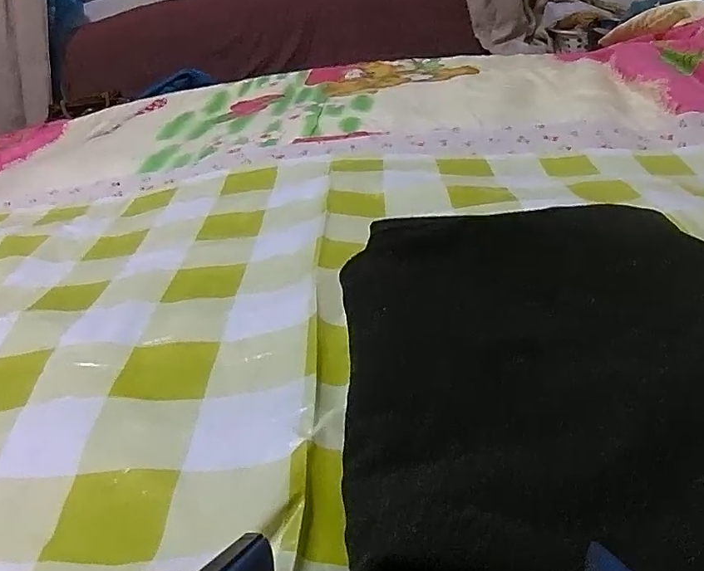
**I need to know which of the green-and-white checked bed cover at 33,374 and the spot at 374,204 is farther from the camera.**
The spot at 374,204, it's more distant.

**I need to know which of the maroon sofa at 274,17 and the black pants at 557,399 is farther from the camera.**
The maroon sofa, it's more distant.

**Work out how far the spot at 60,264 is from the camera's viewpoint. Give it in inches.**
Approximately 19.5 in.

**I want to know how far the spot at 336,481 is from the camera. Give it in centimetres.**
About 23.2 cm from the camera.

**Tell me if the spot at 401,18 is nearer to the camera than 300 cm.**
Yes.

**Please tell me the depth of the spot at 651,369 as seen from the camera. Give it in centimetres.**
I'd say 20.4 cm.

